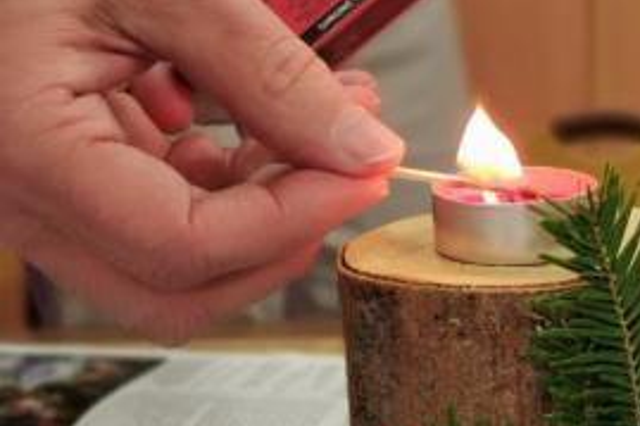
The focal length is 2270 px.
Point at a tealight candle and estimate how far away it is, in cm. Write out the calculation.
Location: (498, 201)
Edge pixels: (450, 258), (524, 167)
Size in pixels = sqrt((524 - 450)**2 + (258 - 167)**2) = 117 px
Real size ~ 2.6 cm
Depth = focal length * real size / size in pixels = 2270 * 2.6 / 117 = 50.4 cm
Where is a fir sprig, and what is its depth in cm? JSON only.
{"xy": [610, 346], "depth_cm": 49.6}
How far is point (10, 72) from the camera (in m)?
0.539
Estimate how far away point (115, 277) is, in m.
0.579
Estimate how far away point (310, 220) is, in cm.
55.7
